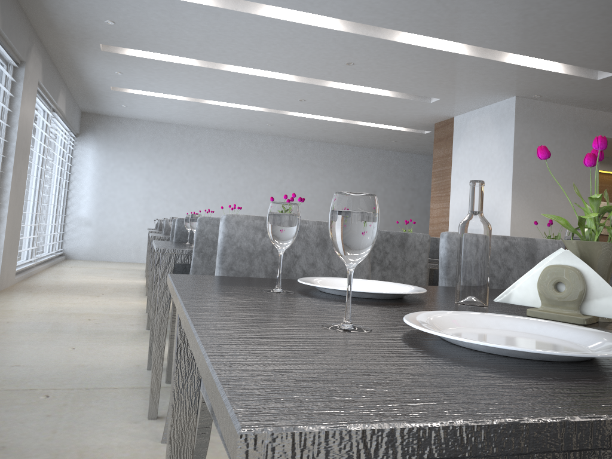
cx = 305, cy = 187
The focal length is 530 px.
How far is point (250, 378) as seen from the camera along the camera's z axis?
0.34 m

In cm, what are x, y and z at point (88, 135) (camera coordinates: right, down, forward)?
(-372, -90, 904)

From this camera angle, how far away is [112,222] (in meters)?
9.07

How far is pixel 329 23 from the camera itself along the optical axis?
4.58 m

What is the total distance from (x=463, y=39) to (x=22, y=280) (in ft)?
16.7

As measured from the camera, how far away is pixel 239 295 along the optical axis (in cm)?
74

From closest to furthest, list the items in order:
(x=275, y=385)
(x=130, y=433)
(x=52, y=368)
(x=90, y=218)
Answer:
(x=275, y=385)
(x=130, y=433)
(x=52, y=368)
(x=90, y=218)

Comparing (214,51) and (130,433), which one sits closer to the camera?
(130,433)

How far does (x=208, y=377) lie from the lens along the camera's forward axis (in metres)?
0.36

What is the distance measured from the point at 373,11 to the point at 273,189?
19.9 ft

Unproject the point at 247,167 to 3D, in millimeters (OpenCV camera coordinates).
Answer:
(-1083, -377, 9824)

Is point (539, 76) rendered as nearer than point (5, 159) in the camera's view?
No

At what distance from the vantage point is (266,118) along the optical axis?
331 inches

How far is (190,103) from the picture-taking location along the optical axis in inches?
306

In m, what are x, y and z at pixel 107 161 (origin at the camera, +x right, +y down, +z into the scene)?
(-3.42, -0.46, 9.11)

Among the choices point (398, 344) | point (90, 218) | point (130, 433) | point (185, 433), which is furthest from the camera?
point (90, 218)

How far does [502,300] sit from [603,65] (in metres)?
5.04

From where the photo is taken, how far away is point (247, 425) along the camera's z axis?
0.26 m

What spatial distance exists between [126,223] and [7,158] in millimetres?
4418

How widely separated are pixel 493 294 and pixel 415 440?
844 mm

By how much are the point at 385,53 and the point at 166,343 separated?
132 inches

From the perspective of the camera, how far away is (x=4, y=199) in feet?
15.7

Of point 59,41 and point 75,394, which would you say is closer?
point 75,394
